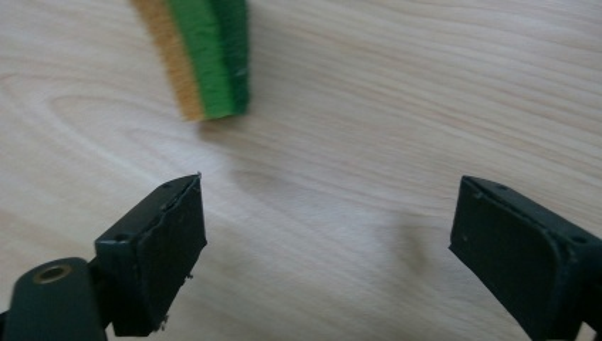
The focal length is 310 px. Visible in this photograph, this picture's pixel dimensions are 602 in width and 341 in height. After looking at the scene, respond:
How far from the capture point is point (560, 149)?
0.129 m

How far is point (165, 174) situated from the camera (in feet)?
0.405

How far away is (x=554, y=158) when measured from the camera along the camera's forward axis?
0.418 ft

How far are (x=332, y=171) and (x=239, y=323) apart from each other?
65 mm

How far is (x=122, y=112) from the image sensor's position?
0.435ft

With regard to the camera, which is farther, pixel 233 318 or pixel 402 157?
pixel 402 157

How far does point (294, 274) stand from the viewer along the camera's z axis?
111 mm

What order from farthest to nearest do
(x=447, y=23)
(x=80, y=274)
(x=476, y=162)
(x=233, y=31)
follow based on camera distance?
(x=447, y=23)
(x=476, y=162)
(x=233, y=31)
(x=80, y=274)

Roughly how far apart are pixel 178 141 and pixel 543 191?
15.0 cm

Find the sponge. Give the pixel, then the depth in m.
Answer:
(200,57), 0.100 m

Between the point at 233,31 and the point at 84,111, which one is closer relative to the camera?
the point at 233,31

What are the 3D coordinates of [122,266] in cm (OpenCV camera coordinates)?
(-3.5, 1.9, 6.0)

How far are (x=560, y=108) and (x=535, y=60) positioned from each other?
26 millimetres

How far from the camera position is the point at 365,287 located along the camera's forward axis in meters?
0.109

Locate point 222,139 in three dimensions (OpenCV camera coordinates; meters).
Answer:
(-0.033, -0.013, 0.129)

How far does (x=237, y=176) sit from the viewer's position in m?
0.123

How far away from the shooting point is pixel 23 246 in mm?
113

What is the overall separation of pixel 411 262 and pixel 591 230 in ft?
0.236
